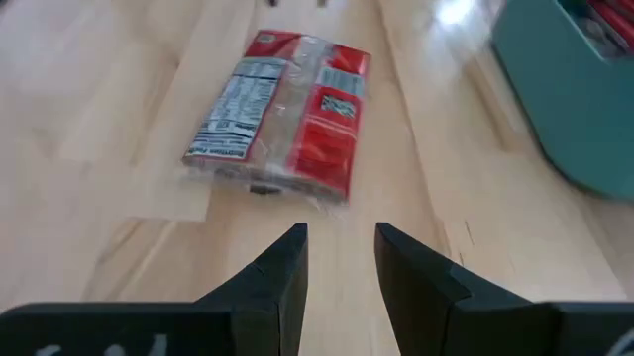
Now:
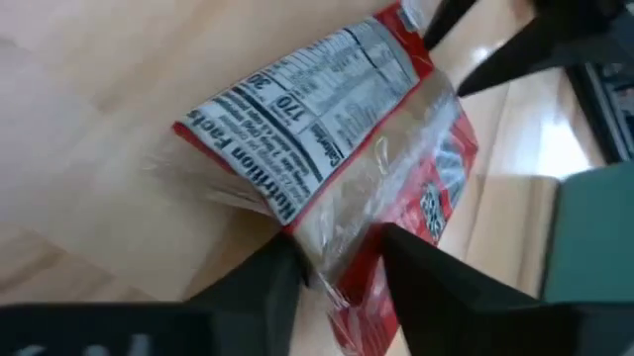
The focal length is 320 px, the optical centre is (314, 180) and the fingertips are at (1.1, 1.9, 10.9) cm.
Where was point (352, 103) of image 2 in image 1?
[250, 102]
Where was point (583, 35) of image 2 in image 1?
out of view
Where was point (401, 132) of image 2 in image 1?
[288, 91]
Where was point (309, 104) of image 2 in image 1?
[230, 117]
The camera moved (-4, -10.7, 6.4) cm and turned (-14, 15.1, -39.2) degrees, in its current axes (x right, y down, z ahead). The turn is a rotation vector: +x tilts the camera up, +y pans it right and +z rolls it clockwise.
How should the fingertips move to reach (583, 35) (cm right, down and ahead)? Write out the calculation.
Match in image 1: out of view, so can't triangulate
Estimated depth: about 13.8 cm
Right of the camera: about 11.7 cm
Down from the camera: about -6.4 cm
Offset = (right, down, depth) - fingertips = (11.7, -6.4, 13.8) - (1.1, 1.9, 10.9) = (10.6, -8.3, 2.9) cm
If I closed now, would that point be between the fingertips? no
